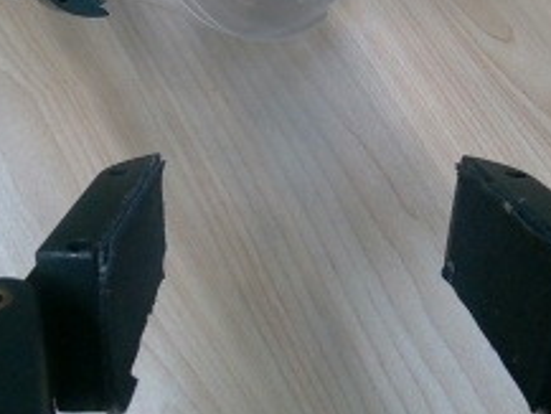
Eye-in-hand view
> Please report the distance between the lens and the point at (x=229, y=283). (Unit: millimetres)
228
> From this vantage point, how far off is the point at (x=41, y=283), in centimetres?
7.0
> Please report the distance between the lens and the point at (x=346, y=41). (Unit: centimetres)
25.7
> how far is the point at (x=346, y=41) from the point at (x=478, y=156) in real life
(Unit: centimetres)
8.1
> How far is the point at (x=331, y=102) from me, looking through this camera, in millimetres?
250
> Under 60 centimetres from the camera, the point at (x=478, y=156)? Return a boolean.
true
